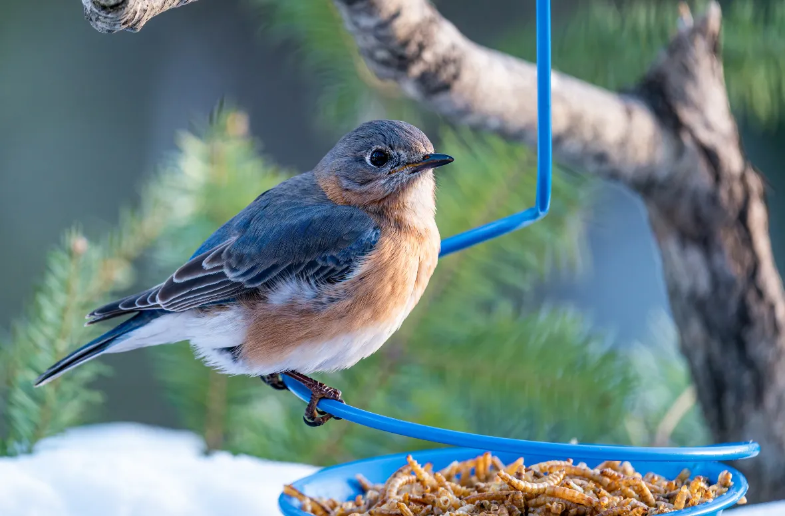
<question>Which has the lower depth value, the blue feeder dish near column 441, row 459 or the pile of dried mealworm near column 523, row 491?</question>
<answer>the pile of dried mealworm</answer>
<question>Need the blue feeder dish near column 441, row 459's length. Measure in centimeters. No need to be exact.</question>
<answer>It's about 16 centimeters long.</answer>
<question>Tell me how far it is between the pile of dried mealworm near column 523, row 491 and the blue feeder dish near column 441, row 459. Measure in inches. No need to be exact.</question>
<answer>It comes to 3 inches.</answer>
